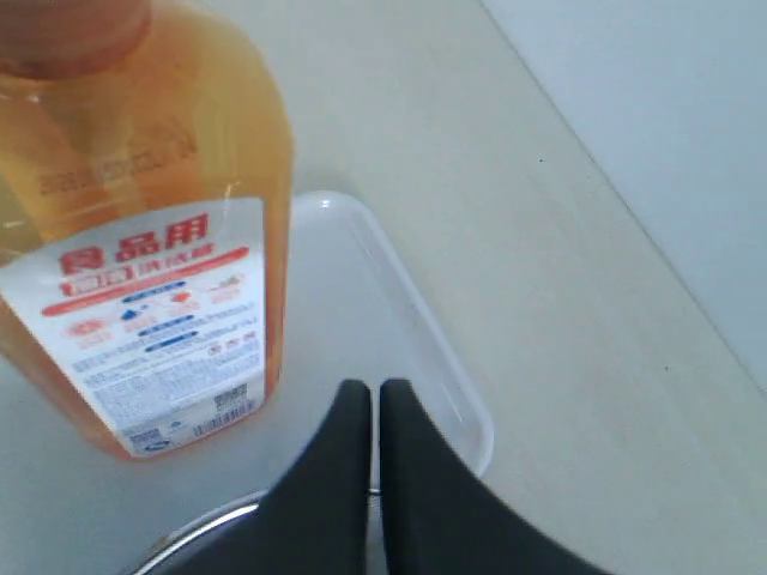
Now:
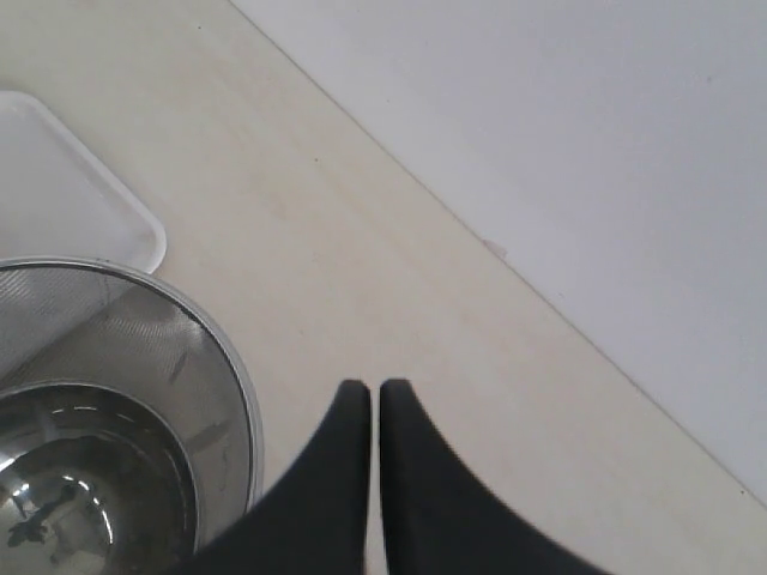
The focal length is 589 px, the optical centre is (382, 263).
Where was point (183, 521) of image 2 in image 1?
out of view
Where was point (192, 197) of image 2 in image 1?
[521, 382]
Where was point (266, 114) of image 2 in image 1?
[610, 289]
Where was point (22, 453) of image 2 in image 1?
out of view
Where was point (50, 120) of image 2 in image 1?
[380, 241]
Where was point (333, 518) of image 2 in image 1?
on the gripper
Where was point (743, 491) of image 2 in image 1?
out of view
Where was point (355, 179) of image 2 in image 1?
[716, 409]
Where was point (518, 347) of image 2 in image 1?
out of view
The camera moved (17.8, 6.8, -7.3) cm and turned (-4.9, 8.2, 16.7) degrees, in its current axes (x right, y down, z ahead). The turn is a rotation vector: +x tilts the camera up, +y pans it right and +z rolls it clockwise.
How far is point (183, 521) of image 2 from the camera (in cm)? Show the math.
In image 1: out of view, so can't triangulate
Depth ≈ 27.7 cm
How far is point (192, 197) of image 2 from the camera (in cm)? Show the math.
In image 1: (521, 382)
Lens distortion: small
Without the rotation = (521, 382) rotated by (4.9, -8.2, -16.7) degrees = (454, 297)
Parallax in x = 454 - 192 = 262 px
Pixels from centre = 454 - 382 = 72 px
Depth = (focal length · move right - pixels from centre · move ahead) / parallax = (589 · 17.8 - 72 · (-7.3)) / 262 = (10484.2 - (-525.6)) / 262 = 11009.8 / 262 = 42.0 cm
